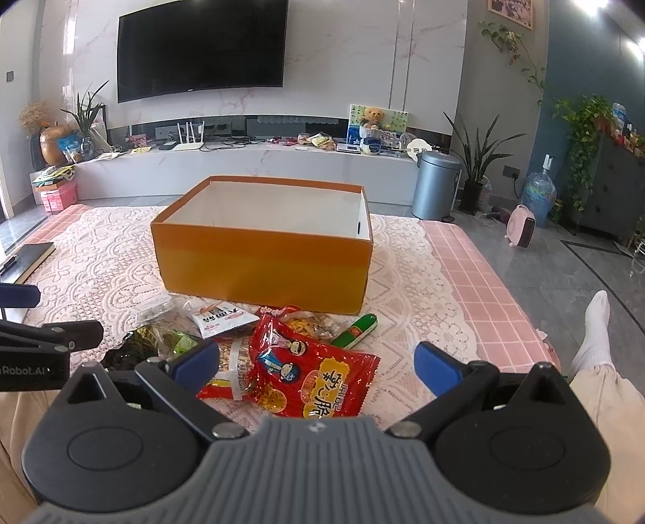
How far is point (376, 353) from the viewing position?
0.364 meters

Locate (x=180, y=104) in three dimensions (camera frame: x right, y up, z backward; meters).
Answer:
(-0.956, 1.164, -1.717)

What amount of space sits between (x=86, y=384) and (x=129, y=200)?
217.7cm

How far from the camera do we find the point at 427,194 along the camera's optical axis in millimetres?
1654

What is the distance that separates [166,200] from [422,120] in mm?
1807

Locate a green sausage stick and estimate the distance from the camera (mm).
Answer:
(355,331), 364 mm

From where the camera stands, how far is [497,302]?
465 millimetres

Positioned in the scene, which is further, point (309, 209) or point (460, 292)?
point (309, 209)

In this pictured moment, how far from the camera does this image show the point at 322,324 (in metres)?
0.374

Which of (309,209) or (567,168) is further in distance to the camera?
(567,168)

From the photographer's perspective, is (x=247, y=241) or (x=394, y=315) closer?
(x=247, y=241)

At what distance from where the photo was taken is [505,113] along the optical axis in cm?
171.7

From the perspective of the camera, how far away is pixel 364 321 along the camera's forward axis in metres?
0.382

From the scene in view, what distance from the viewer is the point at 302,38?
4.913ft

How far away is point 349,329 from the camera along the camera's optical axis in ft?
1.196

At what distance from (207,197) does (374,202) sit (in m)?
1.493

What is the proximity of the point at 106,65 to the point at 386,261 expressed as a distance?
2.453 metres

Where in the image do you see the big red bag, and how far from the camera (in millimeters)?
[311,367], 272 millimeters

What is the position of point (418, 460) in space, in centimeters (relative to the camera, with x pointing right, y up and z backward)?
(2.0, -3.7, -4.8)
